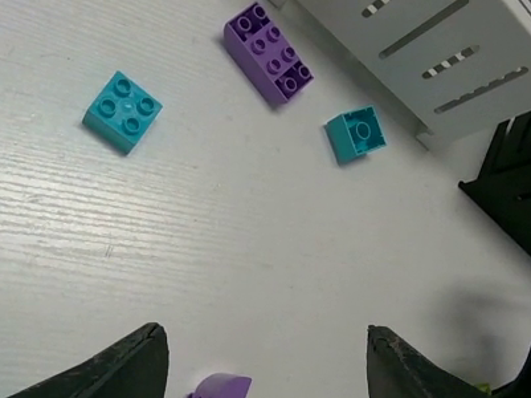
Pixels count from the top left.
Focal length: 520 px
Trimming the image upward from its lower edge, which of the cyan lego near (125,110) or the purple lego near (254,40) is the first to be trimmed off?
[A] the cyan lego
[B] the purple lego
A
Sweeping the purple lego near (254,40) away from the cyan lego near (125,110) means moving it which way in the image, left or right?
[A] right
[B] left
A
